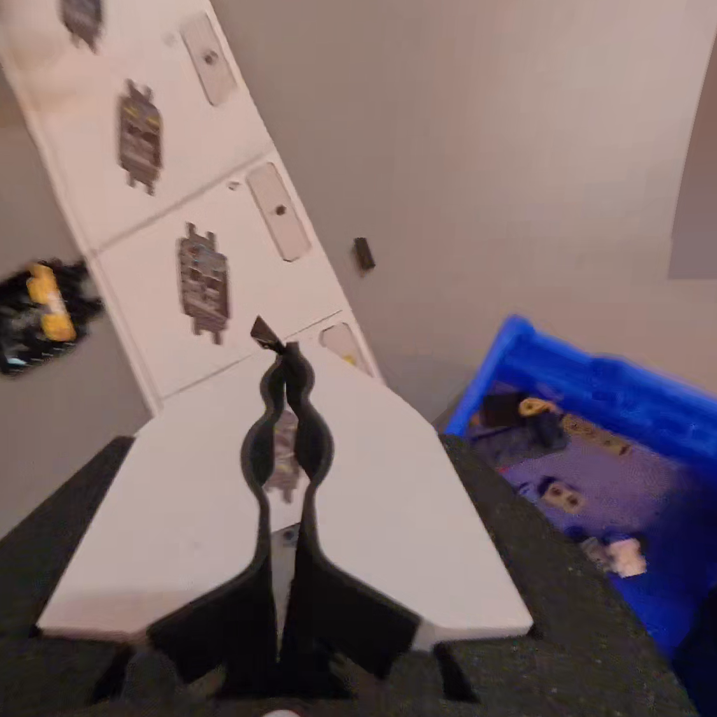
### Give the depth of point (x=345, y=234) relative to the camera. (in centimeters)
27.8 centimeters

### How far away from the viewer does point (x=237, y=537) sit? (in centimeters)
7.2 centimeters

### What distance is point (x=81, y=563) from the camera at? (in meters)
0.065 meters

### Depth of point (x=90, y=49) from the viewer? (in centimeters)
29.4 centimeters

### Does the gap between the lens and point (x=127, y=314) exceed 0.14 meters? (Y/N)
Y

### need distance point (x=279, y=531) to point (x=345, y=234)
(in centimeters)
16.5 centimeters

